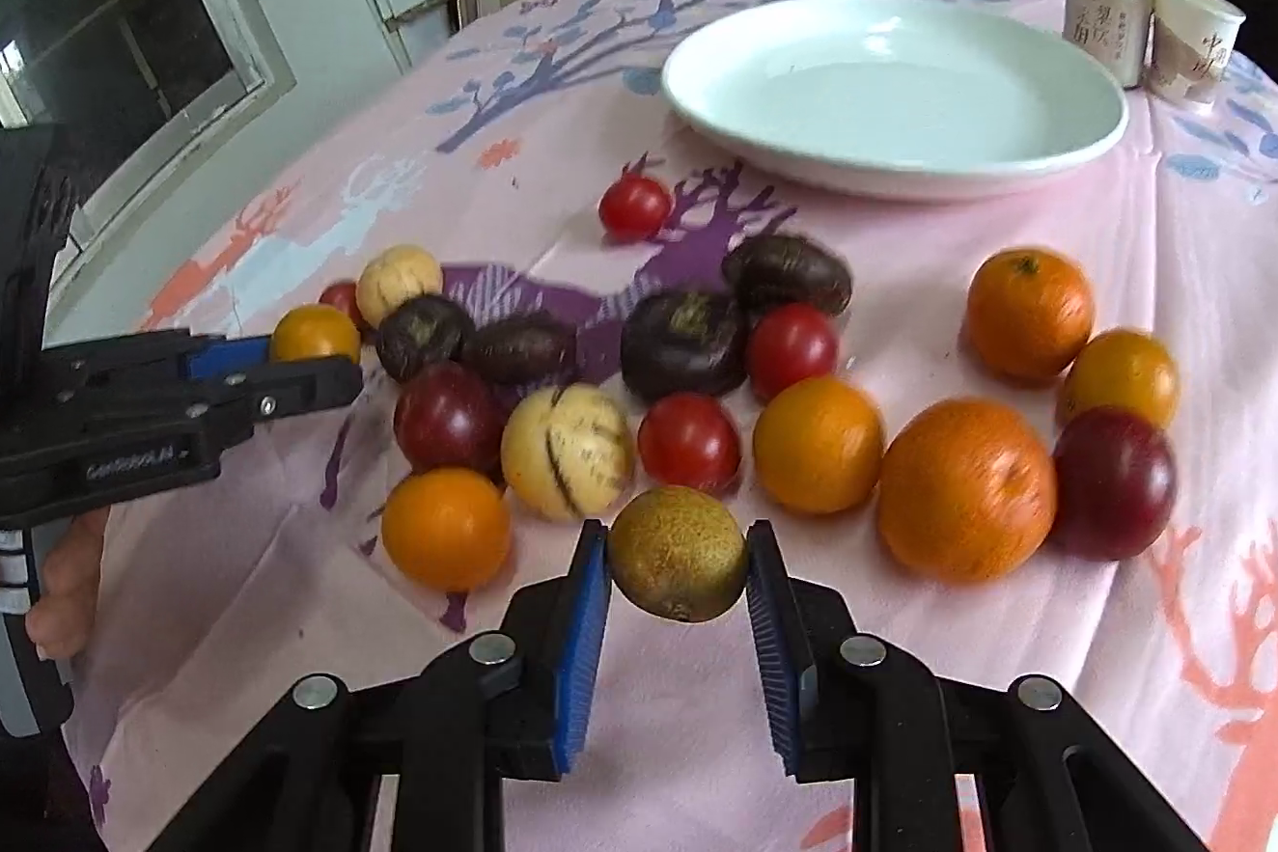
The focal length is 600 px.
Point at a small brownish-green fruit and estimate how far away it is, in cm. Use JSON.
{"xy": [676, 565], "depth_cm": 10.5}
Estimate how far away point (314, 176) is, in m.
0.395
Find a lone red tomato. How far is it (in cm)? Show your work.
Pixel: (633, 205)
Endpoints: (610, 238), (659, 181)
Apparent size = √((659 − 610)² + (238 − 181)²) = 75 px
Real size ≈ 3.2 cm
Depth = focal length × real size ÷ apparent size = 600 × 3.2 ÷ 75 = 25.6 cm
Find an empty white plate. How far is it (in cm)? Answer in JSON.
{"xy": [892, 102], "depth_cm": 28.9}
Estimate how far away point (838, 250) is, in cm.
22.9
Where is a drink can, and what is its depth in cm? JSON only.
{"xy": [1103, 16], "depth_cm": 25.5}
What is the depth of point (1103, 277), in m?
0.194
